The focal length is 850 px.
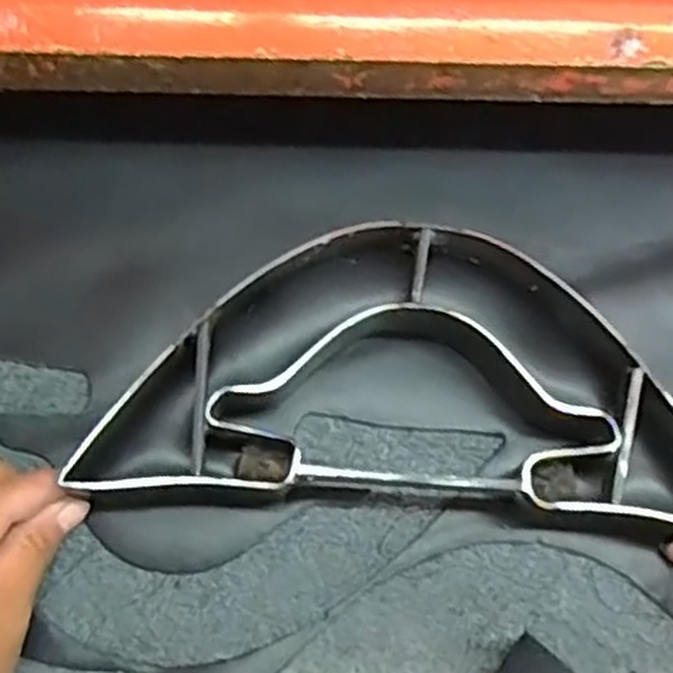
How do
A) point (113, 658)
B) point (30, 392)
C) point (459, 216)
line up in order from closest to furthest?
1. point (113, 658)
2. point (30, 392)
3. point (459, 216)

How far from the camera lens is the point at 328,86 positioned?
0.361 metres

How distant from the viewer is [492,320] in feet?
1.234

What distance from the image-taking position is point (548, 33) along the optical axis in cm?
35.5

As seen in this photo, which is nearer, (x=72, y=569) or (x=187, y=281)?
(x=72, y=569)

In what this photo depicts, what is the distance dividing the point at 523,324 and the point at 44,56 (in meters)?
0.225

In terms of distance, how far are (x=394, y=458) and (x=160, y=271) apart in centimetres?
13.1

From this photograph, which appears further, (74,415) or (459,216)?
(459,216)

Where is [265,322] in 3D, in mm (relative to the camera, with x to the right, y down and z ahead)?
(-31, -5, 370)

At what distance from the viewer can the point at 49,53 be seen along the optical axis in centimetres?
34.2

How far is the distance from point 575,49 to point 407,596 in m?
0.229

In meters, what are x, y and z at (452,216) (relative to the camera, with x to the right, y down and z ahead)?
(0.053, -0.054, 0.403)

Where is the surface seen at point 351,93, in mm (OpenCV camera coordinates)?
(5, -97, 361)

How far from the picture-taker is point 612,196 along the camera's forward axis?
42.0 cm

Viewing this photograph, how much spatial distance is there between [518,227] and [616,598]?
170 millimetres

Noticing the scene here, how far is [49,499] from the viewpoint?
1.062 ft

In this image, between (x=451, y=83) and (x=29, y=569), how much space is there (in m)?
0.256

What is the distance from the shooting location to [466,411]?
1.231 feet

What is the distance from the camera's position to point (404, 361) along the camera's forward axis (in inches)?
14.84

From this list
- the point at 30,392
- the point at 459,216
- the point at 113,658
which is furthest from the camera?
the point at 459,216

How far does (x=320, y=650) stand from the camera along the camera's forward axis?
333 mm

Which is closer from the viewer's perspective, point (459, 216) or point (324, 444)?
point (324, 444)

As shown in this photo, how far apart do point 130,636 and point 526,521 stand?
17.1cm
